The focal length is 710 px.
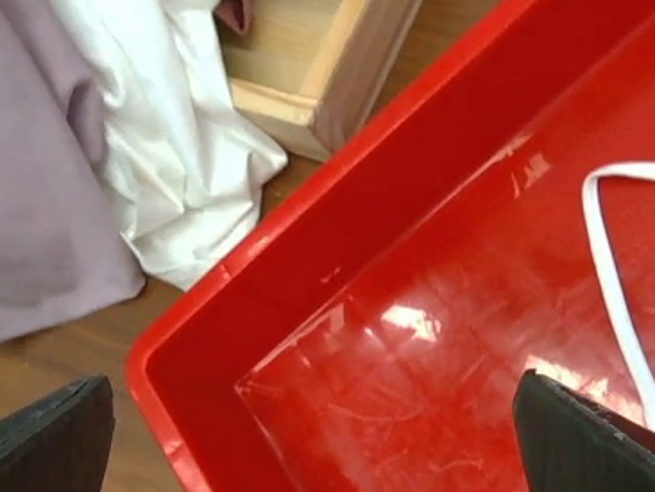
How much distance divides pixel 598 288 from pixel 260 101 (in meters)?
0.199

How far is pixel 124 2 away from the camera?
39.4 cm

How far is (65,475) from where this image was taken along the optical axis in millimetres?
118

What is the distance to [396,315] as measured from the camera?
1.210 feet

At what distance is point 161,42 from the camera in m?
0.394

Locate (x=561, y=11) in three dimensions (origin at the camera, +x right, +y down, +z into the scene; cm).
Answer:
(10.5, -10.5, 32.6)

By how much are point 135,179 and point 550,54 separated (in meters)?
0.238

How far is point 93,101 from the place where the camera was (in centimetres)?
39.7

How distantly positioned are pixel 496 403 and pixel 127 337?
0.233m

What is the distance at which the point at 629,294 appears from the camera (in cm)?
32.7

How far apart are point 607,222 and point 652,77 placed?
0.078 m

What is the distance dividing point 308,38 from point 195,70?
86 millimetres

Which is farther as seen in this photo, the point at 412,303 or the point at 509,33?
the point at 412,303

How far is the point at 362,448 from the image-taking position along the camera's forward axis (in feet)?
1.161

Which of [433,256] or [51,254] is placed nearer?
[433,256]

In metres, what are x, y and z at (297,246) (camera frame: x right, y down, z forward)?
(-0.014, 0.001, 0.339)

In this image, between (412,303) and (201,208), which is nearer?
(412,303)

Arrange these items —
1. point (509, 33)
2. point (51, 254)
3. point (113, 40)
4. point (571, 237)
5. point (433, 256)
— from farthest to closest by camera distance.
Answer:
point (51, 254) > point (113, 40) > point (433, 256) > point (571, 237) > point (509, 33)

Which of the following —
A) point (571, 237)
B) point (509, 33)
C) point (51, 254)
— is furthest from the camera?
point (51, 254)

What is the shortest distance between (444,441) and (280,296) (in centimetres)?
10.9

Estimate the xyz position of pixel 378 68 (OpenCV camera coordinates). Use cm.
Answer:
(2.9, -10.0, 41.1)

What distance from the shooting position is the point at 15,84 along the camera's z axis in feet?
1.274

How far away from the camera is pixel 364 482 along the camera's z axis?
0.348m
